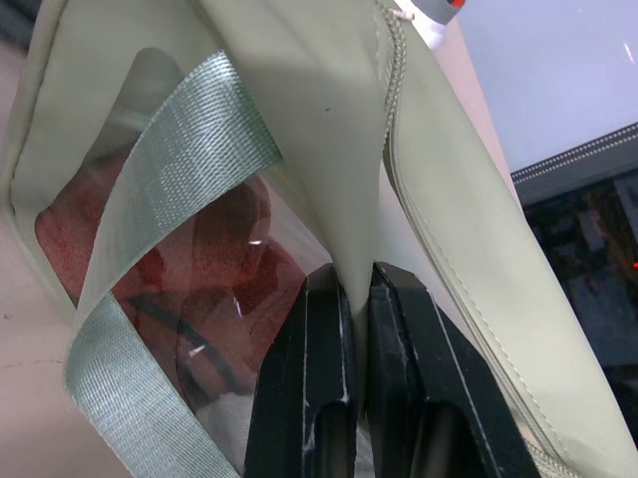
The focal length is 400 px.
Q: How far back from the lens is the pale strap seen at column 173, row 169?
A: About 0.070 m from the camera.
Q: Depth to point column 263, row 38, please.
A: Somewhere near 0.066 m.
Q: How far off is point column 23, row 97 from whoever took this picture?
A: The camera is 0.109 m from point column 23, row 97.
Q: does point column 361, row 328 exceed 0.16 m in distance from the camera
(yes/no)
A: No.
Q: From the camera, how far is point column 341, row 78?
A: It's 0.072 m away.
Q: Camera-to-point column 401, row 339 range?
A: Estimated at 0.066 m.
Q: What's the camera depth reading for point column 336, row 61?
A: Maybe 0.073 m.
